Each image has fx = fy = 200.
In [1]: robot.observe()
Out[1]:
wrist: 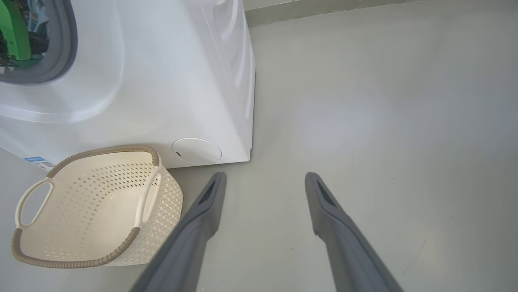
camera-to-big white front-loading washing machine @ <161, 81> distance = 27.6cm
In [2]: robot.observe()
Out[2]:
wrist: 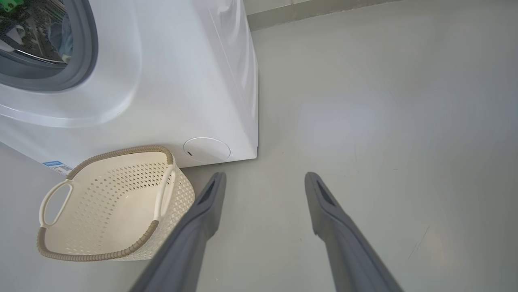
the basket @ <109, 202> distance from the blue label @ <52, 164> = 18.7cm
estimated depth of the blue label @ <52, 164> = 48.7cm
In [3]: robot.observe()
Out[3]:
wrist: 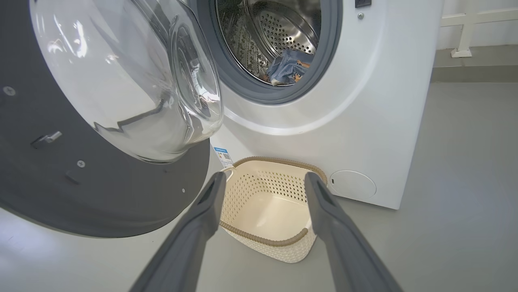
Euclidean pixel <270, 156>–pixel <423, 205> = 38.4cm
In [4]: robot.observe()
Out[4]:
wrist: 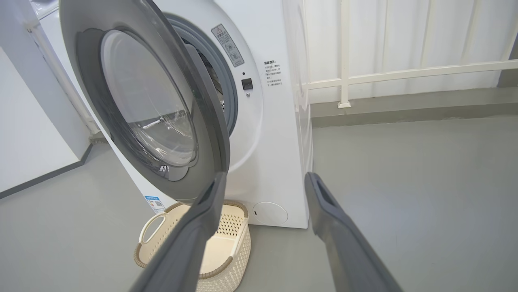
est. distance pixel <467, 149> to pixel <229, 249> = 95.7cm
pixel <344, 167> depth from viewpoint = 79.4cm
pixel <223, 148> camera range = 29.1cm
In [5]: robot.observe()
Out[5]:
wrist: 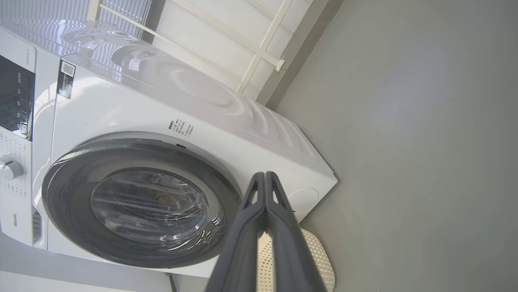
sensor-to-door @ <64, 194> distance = 39.2cm
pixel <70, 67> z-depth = 31.2cm
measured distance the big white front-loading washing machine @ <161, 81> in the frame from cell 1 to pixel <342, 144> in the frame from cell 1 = 37.6cm
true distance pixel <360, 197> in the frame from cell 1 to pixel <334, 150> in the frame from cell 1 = 11.4cm
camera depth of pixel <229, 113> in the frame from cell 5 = 49.6cm
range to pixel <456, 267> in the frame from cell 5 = 29.6cm
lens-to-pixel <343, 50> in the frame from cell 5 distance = 80.7cm
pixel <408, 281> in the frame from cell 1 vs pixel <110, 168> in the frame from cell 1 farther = pixel <110, 168> in the frame from cell 1
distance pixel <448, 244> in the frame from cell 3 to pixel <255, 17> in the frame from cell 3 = 76.1cm
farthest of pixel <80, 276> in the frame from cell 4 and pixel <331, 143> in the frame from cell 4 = pixel <331, 143> in the frame from cell 4
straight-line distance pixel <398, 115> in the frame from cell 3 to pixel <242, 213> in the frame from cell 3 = 45.7cm
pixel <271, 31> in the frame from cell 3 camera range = 63.9cm
